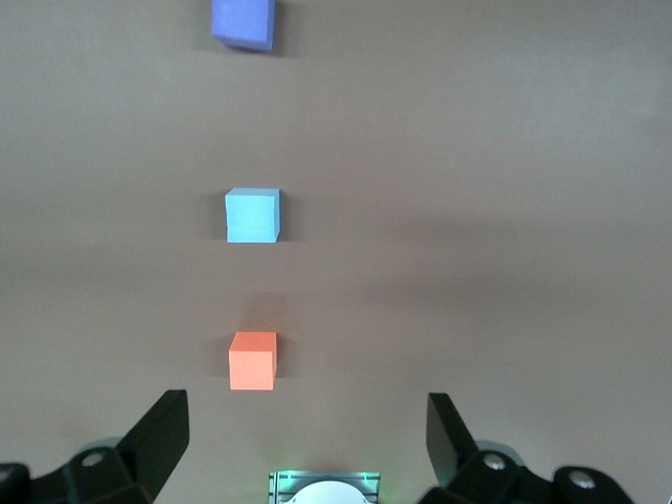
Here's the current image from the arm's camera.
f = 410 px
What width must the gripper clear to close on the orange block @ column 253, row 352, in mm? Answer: 66
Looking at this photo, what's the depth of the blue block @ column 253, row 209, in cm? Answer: 50.0
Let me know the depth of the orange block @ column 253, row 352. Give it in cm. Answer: 56.6
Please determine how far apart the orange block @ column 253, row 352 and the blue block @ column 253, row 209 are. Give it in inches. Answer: 8.0
